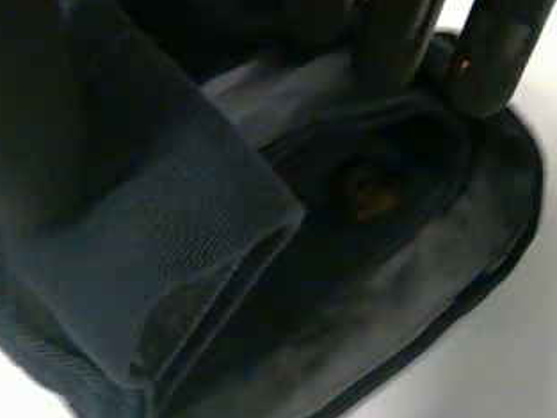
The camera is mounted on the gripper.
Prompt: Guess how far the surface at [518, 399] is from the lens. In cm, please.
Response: 32.4 cm

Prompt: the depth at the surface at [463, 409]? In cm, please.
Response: 32.4 cm

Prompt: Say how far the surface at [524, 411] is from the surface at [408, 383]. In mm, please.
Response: 51 mm

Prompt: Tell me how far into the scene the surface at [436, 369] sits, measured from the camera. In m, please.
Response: 0.331 m

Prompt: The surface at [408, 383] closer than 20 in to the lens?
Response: yes

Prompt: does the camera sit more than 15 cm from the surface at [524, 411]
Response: yes

